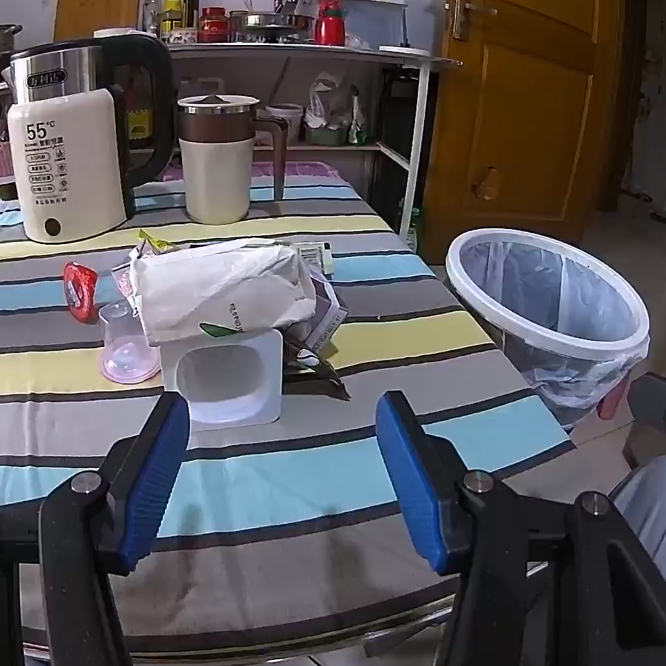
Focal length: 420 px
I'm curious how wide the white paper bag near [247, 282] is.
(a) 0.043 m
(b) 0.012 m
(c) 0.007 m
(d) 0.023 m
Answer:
a
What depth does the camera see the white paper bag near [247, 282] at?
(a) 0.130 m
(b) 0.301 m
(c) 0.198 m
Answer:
c
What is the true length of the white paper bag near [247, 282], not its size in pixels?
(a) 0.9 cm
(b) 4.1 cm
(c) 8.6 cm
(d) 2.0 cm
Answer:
c
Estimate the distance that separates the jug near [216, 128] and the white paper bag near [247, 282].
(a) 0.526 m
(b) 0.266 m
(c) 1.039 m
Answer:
b
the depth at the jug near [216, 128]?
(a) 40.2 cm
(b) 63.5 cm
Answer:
a
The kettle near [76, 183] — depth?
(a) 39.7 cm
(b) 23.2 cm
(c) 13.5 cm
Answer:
a
